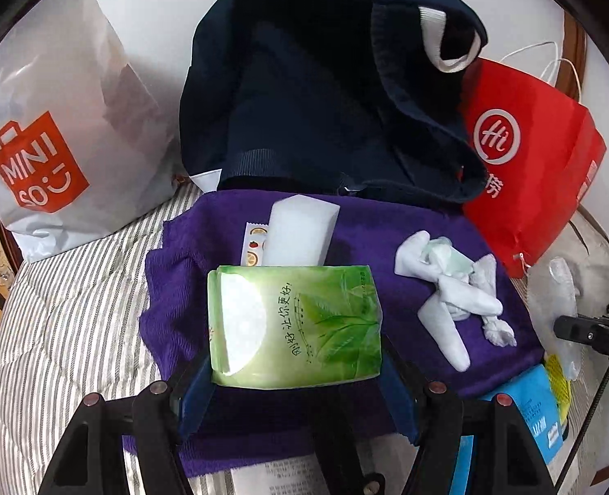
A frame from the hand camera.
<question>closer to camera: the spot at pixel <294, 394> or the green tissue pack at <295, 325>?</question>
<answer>green tissue pack at <295, 325></answer>
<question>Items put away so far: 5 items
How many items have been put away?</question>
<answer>5 items</answer>
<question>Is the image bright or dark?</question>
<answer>Bright and evenly lit</answer>
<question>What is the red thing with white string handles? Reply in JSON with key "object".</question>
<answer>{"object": "shopping bag"}</answer>
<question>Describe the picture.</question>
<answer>A gripper holds a green leaf-print pack over a purple cloth on a striped surface, with shopping bags, dark fabric and crumpled white items around it.</answer>
